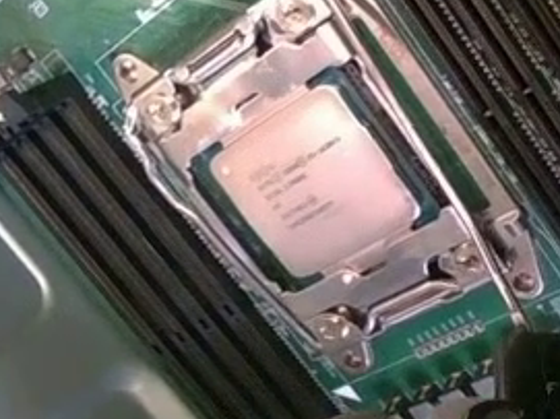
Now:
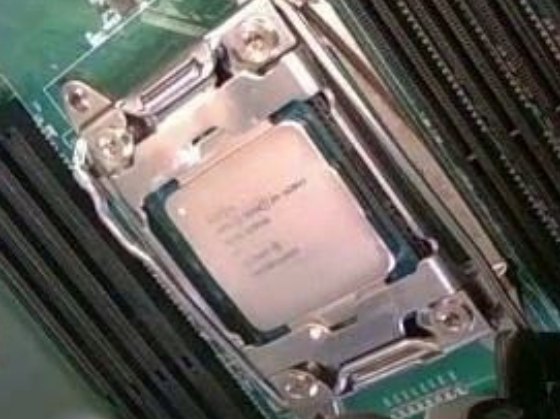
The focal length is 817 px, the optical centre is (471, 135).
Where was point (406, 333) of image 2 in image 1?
[429, 275]
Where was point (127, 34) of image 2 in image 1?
[173, 10]
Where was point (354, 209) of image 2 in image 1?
[383, 164]
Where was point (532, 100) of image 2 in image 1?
[542, 62]
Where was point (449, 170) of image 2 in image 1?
[468, 127]
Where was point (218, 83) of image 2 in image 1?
[258, 53]
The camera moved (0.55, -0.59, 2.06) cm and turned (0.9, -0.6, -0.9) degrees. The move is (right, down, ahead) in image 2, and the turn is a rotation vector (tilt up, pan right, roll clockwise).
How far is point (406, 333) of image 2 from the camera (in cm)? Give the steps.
Match in image 1: (429, 275)
Lens distortion: small
With the camera's turn undone = (429, 275) rotated by (-0.9, 0.6, 0.9) degrees = (435, 288)
Disparity in y = 288 − 333 = -45 px
Pixels from centre = 288 − 135 = 153 px
Depth = (focal length × move down − pixels from centre × move ahead) / disparity = (817 × (-0.59) − 153 × 2.06) / (-45) = (-482.03 − 315.18) / (-45) = -797.21 / (-45) = 17.7 cm
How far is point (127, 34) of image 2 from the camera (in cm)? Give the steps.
Match in image 1: (173, 10)
Lens distortion: small
With the camera's turn undone = (173, 10) rotated by (-0.9, 0.6, 0.9) degrees = (185, 19)
Disparity in x = 185 − 127 = 58 px
Pixels from centre = 185 − 471 = -286 px
Depth = (focal length × move right − pixels from centre × move ahead) / disparity = (817 × 0.55 − (-286) × 2.06) / 58 = (449.35 − (-589.16)) / 58 = 1038.51 / 58 = 17.9 cm
